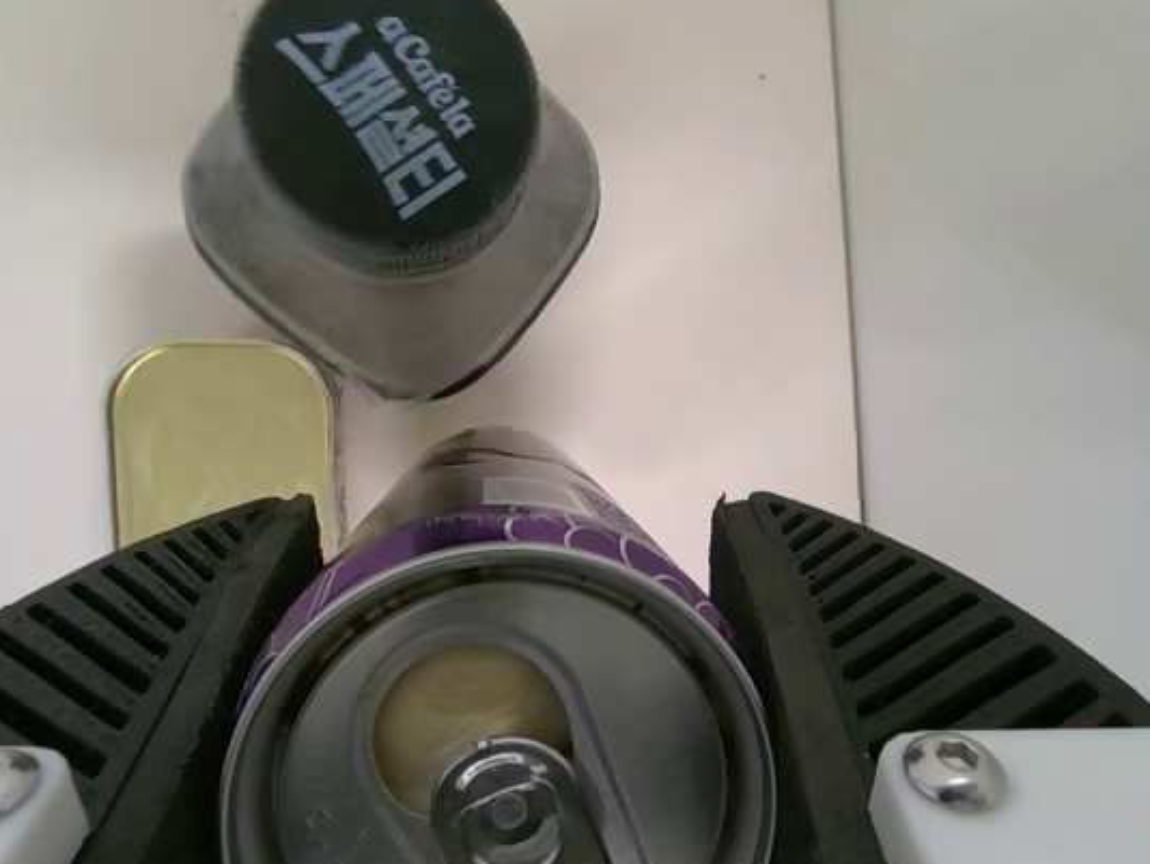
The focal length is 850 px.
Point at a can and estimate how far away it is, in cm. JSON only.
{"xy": [498, 772], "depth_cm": 8.0}
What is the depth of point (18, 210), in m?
0.25
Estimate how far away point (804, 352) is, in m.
0.29
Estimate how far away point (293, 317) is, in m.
0.15
